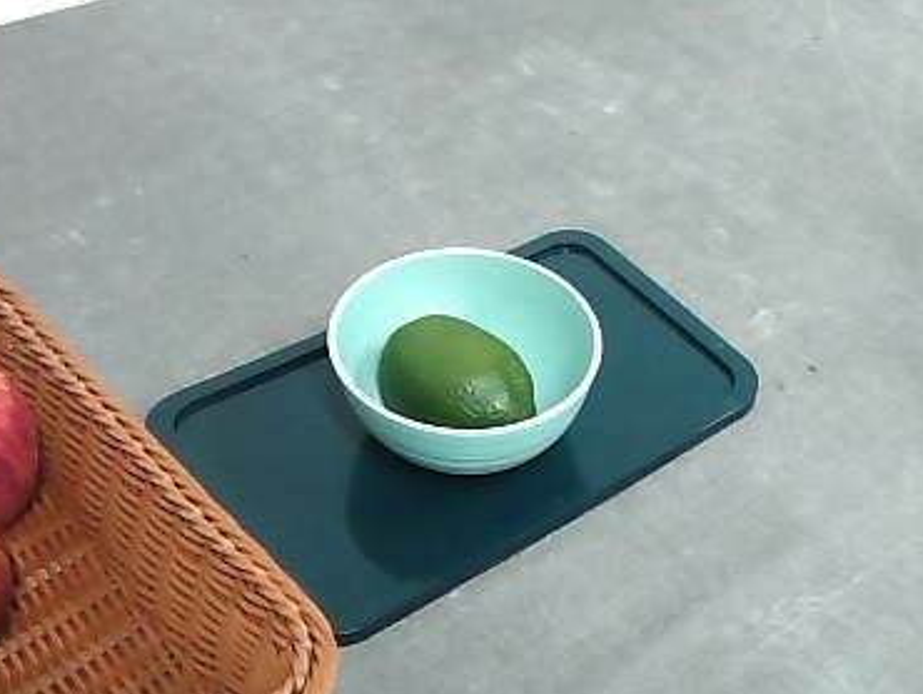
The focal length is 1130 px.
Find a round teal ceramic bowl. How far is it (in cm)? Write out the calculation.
Location: (465, 448)
Edge pixels: (339, 295), (575, 414)
Span in pixels = √((575 - 339)² + (414 - 295)²) = 264 px
Physical span ≈ 11.8 cm
Depth = focal length × physical span / span in pixels = 1130 × 11.8 / 264 = 50.5 cm
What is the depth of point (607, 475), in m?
0.530
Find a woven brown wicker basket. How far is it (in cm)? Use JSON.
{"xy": [58, 640], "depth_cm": 43.9}
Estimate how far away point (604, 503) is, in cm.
52.5
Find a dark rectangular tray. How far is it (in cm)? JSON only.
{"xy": [654, 393], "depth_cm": 56.8}
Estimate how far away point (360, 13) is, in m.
0.768
